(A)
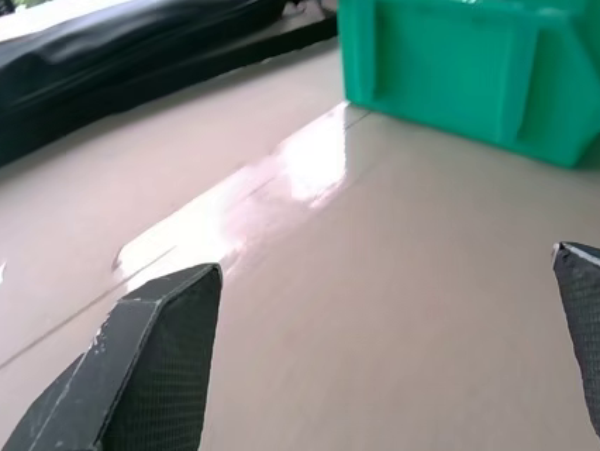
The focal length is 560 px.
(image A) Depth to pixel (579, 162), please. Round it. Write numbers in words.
Twenty-eight centimetres.
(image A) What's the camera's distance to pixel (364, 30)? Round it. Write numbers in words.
Thirty-two centimetres.
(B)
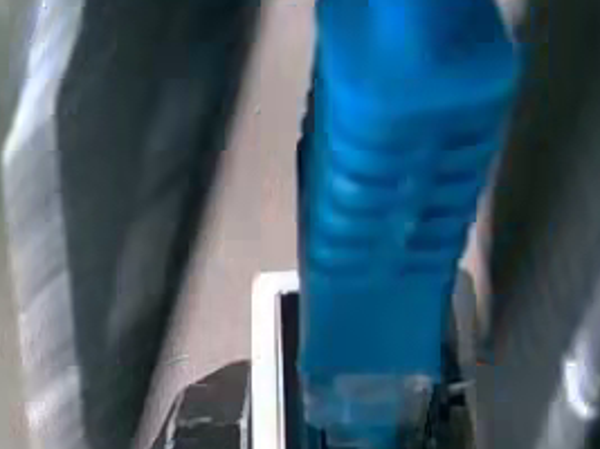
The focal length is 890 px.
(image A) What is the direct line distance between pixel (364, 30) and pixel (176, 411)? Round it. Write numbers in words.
Twenty-eight centimetres.
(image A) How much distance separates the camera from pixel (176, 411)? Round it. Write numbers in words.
Eight centimetres.
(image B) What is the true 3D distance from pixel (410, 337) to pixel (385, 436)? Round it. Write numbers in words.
One centimetre.
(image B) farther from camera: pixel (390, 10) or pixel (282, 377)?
Pixel (282, 377).
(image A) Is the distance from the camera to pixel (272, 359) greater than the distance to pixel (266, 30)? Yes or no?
No.
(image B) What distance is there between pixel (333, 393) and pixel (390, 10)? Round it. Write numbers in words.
Three centimetres.
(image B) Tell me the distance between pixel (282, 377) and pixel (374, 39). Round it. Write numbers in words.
Three centimetres.
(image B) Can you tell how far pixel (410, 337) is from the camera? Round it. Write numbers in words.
Six centimetres.
